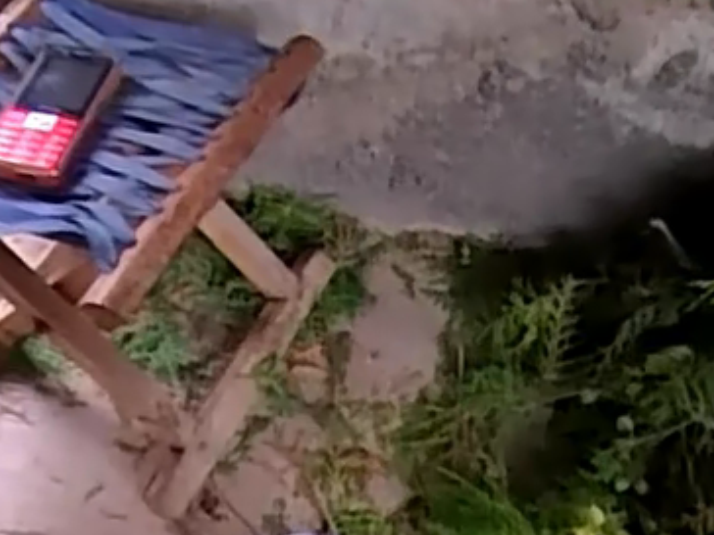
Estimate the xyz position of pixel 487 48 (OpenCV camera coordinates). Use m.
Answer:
(0.099, -0.167, 0.839)

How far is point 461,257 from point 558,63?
0.204m

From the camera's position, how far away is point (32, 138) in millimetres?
690

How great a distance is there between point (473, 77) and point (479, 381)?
0.780 ft

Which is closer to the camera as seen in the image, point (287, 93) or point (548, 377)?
point (287, 93)

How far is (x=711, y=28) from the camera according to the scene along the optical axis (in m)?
0.806

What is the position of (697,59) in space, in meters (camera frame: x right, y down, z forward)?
(0.252, -0.154, 0.821)

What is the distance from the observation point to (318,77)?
2.862 ft

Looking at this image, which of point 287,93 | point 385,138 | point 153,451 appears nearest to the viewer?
point 287,93

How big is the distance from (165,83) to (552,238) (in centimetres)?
37.2

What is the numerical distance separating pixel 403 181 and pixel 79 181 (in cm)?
34.2

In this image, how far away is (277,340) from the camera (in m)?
0.863

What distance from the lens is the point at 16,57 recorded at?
2.474ft

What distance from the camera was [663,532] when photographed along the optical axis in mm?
770

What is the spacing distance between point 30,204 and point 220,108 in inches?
5.40

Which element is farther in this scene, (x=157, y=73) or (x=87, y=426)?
(x=87, y=426)

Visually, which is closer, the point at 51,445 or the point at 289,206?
the point at 51,445

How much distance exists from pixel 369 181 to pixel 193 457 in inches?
11.30

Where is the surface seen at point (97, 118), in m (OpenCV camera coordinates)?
(-0.170, -0.098, 0.717)

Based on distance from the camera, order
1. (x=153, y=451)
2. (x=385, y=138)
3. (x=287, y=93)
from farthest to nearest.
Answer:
(x=385, y=138), (x=153, y=451), (x=287, y=93)

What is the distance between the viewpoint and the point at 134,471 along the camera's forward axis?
0.824 metres

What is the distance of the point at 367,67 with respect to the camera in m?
0.868

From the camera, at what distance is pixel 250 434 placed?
0.841 meters
